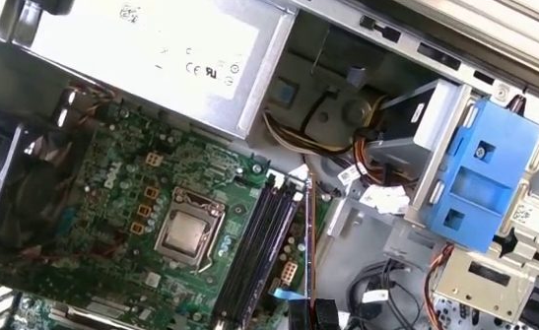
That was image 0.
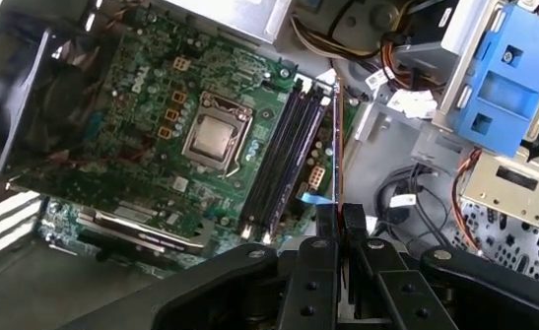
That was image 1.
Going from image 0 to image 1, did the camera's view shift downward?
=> Yes.
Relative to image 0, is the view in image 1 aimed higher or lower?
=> Lower.
